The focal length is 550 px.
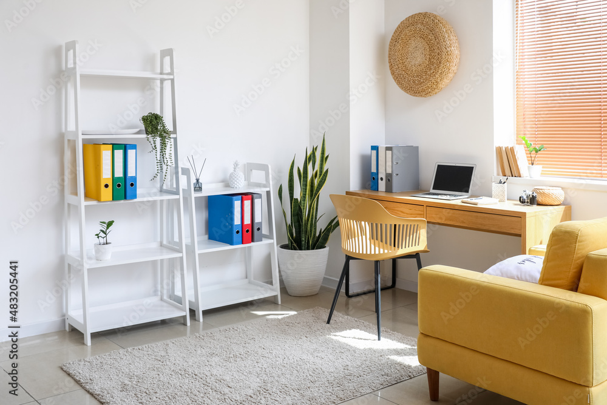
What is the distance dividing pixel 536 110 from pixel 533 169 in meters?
0.42

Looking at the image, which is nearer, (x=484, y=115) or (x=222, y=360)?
(x=222, y=360)

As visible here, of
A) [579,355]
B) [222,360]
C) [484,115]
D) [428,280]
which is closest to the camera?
[579,355]

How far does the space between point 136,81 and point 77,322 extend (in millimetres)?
1512

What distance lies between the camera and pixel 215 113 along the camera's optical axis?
3.82 meters

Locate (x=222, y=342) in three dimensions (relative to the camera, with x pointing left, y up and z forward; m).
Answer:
(0.45, -0.79, 3.08)

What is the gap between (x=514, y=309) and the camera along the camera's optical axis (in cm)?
198

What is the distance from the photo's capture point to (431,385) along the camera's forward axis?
7.75ft

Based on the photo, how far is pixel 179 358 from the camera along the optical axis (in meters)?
2.86

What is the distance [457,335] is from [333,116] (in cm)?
234

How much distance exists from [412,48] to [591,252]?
2.28 meters

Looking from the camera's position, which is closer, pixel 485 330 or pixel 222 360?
pixel 485 330

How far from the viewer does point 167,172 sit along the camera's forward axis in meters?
3.54

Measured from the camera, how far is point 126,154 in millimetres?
3150

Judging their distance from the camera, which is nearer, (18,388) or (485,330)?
(485,330)

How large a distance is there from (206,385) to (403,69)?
101 inches

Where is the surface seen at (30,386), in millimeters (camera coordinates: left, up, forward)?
(1269, -854, 2553)

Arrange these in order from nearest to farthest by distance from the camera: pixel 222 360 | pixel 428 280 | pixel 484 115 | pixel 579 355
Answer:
pixel 579 355
pixel 428 280
pixel 222 360
pixel 484 115

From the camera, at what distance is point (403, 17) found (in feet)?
13.4

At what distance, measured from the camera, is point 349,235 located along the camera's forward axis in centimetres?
327

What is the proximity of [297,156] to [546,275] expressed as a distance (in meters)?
2.52

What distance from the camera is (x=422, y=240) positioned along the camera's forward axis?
320 centimetres

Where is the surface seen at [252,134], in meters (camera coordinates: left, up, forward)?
(0.38, 0.50, 4.02)
